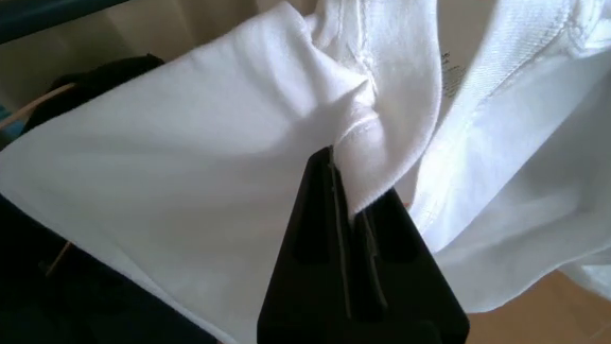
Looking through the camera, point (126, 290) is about 40.0 centimeters away.
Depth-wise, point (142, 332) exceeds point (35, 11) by 20.6 centimeters.
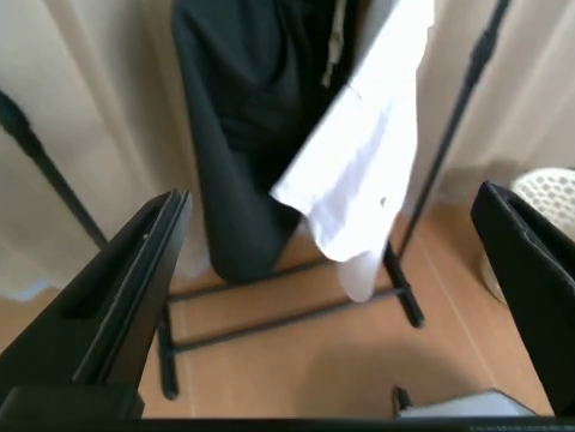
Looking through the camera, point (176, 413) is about 107.5 centimeters away.
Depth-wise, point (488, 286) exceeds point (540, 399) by 20.2 centimeters.
